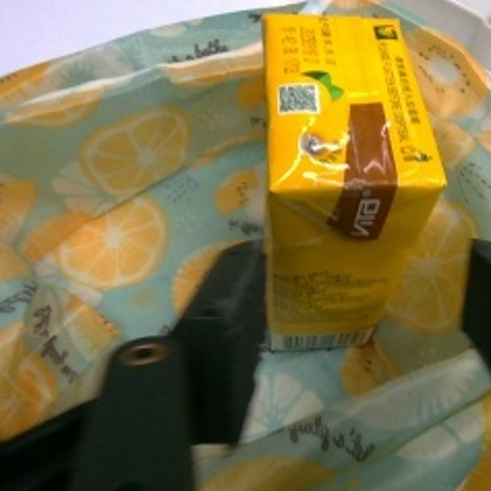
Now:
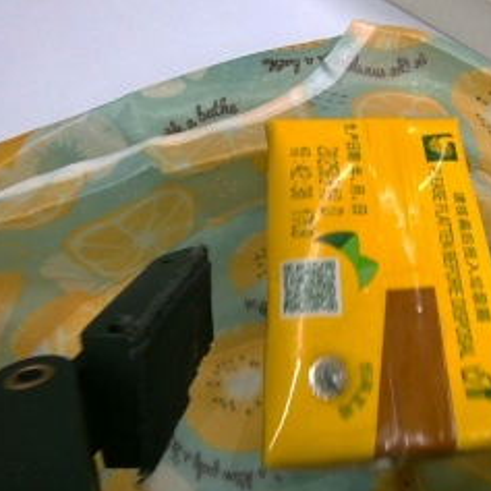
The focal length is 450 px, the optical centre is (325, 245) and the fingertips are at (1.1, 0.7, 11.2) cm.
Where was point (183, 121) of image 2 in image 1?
[183, 56]
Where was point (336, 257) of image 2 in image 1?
[315, 84]
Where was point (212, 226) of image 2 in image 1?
[199, 166]
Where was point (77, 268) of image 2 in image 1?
[86, 181]
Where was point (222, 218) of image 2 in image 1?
[208, 157]
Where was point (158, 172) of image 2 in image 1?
[168, 83]
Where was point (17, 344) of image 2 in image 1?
[26, 251]
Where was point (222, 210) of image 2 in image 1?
[210, 145]
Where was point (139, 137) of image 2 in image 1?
[147, 66]
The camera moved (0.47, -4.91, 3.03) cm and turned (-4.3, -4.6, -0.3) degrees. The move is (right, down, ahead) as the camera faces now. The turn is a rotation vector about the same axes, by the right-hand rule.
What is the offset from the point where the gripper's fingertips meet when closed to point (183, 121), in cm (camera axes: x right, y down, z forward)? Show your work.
In image 1: (183, 56)
Lens distortion: small
Corrected for the turn = (183, 56) rotated by (4.3, 4.6, 0.3) degrees = (219, 19)
Parallax in y = 19 - 121 = -102 px
Pixels from centre = 19 - 245 = -226 px
Depth = (focal length * move down - pixels from centre * move ahead) / parallax = (450 * (-4.91) - (-226) * 3.03) / (-102) = (-2209.5 - (-684.78)) / (-102) = -1524.72 / (-102) = 14.9 cm
Right of the camera = (x - centre x) * depth / focal length = (183 - 325) * 14.9 / 450 = -4.7 cm
Down from the camera = (y - centre y) * depth / focal length = (121 - 245) * 14.9 / 450 = -4.1 cm
From the fingertips = (right, down, depth) - fingertips = (-4.7, -4.1, 14.9) - (1.1, 0.7, 11.2) = (-5.8, -4.8, 3.7) cm
Between the fingers? no
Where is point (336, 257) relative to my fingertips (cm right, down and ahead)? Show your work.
In image 1: (315, 84)
Lens distortion: small
Corrected for the turn = (315, 84) rotated by (4.3, 4.6, 0.3) degrees = (352, 45)
Parallax in y = 45 - 257 = -212 px
Pixels from centre = 45 - 245 = -200 px
Depth = (focal length * move down - pixels from centre * move ahead) / parallax = (450 * (-4.91) - (-200) * 3.03) / (-212) = (-2209.5 - (-606)) / (-212) = -1603.5 / (-212) = 7.6 cm
Right of the camera = (x - centre x) * depth / focal length = (336 - 325) * 7.6 / 450 = 0.2 cm
Down from the camera = (y - centre y) * depth / focal length = (257 - 245) * 7.6 / 450 = 0.2 cm
From the fingertips = (right, down, depth) - fingertips = (0.2, 0.2, 7.6) - (1.1, 0.7, 11.2) = (-0.9, -0.5, -3.6) cm
Between the fingers? maybe
